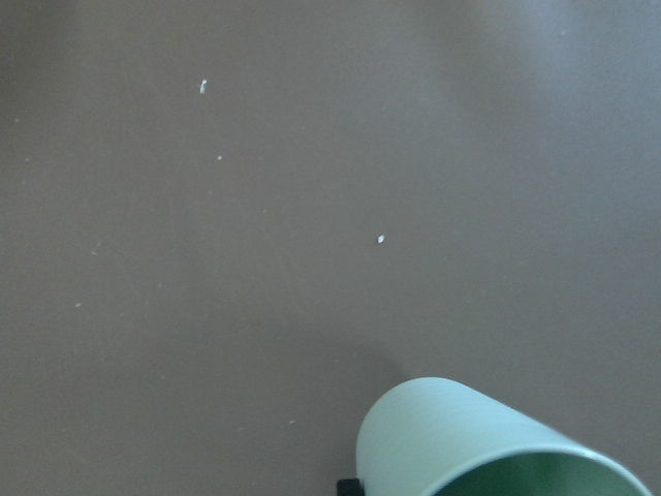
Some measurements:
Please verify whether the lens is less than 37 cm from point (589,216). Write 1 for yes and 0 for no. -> 1
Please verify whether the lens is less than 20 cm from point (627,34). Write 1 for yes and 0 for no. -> 0
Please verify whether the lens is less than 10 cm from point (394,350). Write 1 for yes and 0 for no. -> 0
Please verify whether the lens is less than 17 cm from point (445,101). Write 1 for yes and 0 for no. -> 0
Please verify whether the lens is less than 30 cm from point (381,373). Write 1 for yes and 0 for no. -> 1
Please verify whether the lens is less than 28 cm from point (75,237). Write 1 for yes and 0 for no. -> 1
